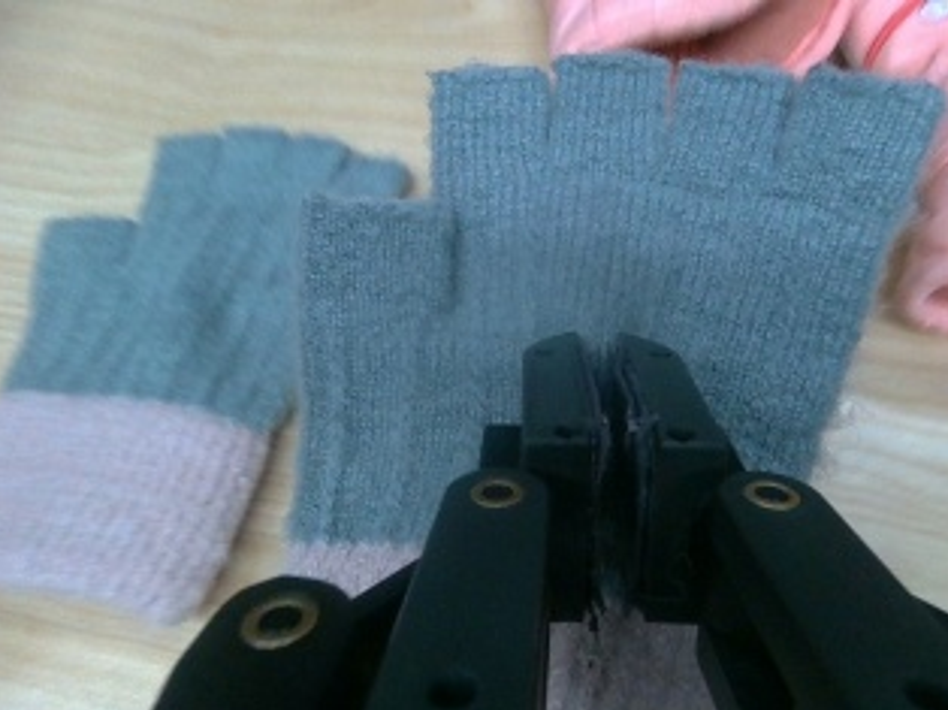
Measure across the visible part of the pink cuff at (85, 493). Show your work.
True span ≈ 5.1 cm
Opposite edges: (68, 594), (102, 400)
Span in pixels = √((102 - 68)² + (594 - 400)²) = 197 px
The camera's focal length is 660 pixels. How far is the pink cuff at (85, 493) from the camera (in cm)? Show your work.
Depth = focal length × true span / span in pixels = 660 × 5.1 / 197 = 17.1 cm
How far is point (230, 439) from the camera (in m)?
0.175
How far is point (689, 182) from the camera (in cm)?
10.3
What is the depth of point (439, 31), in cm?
25.7
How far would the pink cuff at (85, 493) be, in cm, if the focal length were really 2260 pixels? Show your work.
Depth = focal length × true span / span in pixels = 2260 × 5.1 / 197 = 58.5 cm
